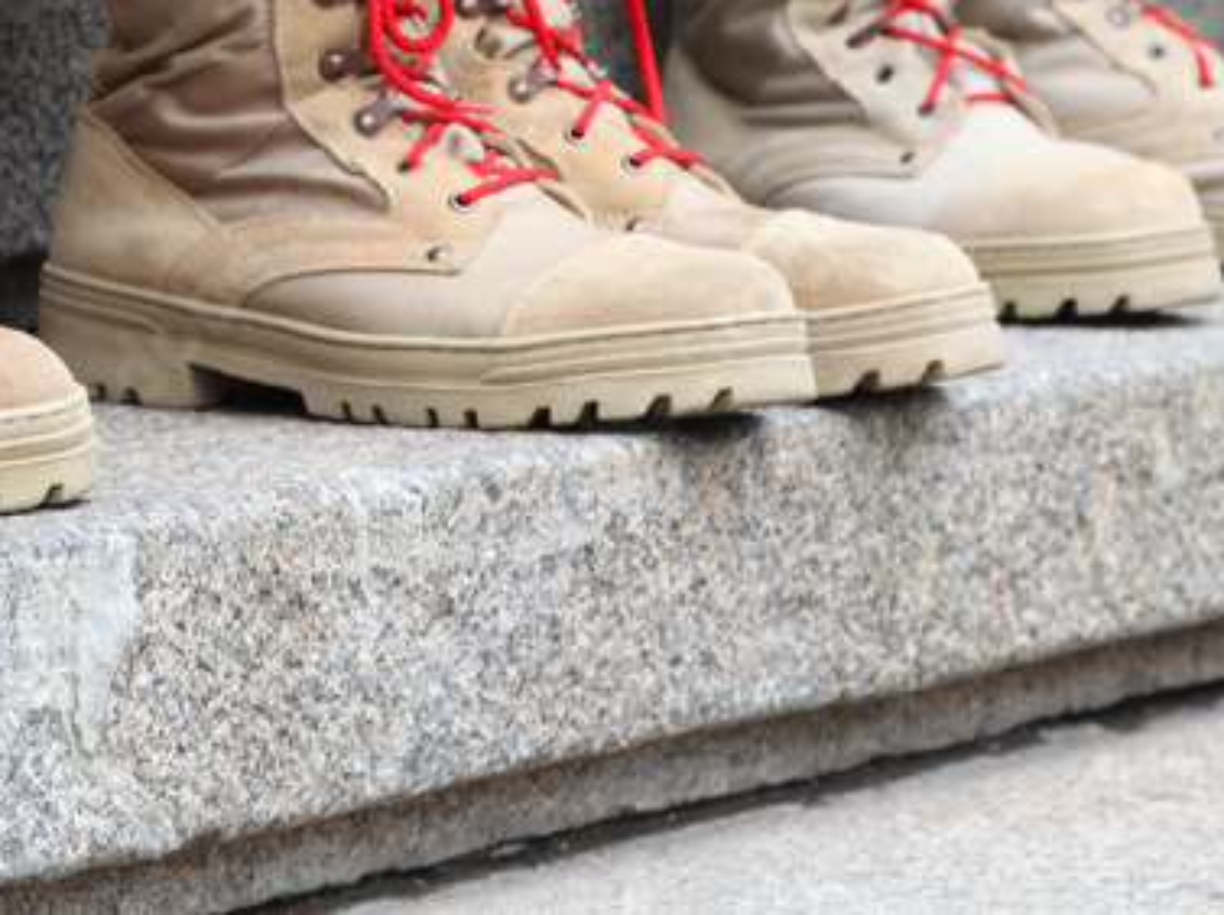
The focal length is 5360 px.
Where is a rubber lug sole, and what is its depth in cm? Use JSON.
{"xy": [420, 365], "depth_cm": 186.5}
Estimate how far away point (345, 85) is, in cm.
192.5
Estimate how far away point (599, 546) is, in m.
1.850
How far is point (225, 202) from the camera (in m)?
1.924
